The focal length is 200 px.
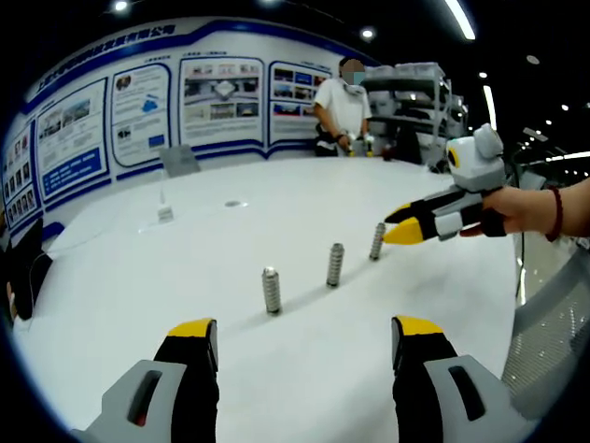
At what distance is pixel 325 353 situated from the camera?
0.491 ft

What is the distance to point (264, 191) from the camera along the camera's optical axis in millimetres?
581

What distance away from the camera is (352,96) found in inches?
54.44

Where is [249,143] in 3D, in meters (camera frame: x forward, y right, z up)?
(2.122, -0.524, 0.900)

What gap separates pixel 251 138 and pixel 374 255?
2175 mm

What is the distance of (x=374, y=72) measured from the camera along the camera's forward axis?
6.438 ft

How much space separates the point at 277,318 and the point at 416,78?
264.6 cm

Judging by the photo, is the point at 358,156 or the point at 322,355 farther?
the point at 358,156

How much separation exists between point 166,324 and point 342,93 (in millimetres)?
1737

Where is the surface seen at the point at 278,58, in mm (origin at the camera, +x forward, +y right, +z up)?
(1788, -214, 1970)

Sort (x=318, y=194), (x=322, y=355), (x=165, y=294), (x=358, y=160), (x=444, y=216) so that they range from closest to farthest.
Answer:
(x=322, y=355) → (x=444, y=216) → (x=165, y=294) → (x=318, y=194) → (x=358, y=160)

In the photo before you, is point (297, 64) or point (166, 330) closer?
point (166, 330)

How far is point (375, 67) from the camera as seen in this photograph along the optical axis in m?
1.948

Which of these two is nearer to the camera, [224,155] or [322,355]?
[322,355]

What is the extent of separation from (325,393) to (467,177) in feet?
0.853

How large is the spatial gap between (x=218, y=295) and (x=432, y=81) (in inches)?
104.26

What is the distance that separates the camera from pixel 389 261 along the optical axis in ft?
0.900

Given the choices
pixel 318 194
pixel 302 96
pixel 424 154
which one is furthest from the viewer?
pixel 302 96

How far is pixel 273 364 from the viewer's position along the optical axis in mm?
139

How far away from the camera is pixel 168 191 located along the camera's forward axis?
63.1 centimetres

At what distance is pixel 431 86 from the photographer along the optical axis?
154.7 centimetres

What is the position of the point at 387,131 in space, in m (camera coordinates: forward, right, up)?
(2.956, 1.619, 1.601)

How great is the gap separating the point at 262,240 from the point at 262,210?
5.13 inches
